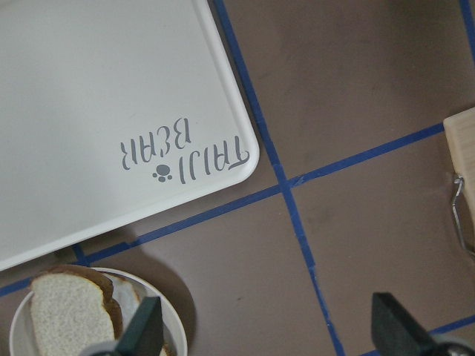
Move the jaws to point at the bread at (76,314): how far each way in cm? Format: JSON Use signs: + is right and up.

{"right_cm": -18.1, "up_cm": -10.6}

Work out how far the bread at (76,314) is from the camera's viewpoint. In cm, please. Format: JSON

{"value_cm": 35.7}

